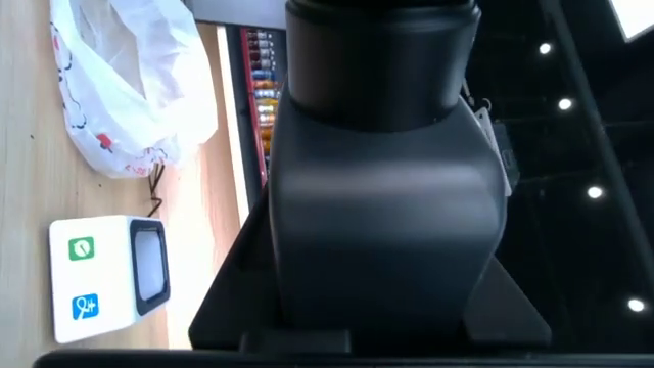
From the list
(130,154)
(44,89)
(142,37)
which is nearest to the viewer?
(44,89)

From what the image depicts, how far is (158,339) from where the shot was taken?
57.6 centimetres

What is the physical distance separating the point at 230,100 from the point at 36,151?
0.46 m

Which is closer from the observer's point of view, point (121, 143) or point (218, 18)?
point (121, 143)

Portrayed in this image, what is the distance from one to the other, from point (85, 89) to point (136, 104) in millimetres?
48

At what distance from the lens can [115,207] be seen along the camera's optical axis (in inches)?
17.84

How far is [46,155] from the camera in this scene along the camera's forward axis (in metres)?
0.30

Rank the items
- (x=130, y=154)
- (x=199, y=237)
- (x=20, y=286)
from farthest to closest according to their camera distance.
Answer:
(x=199, y=237) → (x=130, y=154) → (x=20, y=286)

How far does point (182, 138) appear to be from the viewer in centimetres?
53.2

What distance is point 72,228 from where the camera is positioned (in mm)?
270

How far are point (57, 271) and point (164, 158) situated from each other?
0.723 feet

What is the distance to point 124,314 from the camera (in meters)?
0.27

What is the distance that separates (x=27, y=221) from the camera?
10.30 inches

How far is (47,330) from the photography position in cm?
26.3

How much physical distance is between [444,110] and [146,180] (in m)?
0.68

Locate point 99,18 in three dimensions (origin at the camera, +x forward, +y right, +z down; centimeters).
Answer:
(46.8, -31.9, -23.5)

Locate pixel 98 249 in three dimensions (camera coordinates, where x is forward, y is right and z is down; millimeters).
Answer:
(274, -187, 53)

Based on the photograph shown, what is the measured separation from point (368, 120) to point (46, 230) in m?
0.34

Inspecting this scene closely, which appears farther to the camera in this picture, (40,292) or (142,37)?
(142,37)

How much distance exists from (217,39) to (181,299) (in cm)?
56.8

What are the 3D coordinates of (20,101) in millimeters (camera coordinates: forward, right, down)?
(279, -256, -70)

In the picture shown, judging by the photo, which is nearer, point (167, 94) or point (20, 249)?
point (20, 249)

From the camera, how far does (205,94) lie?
0.59 m
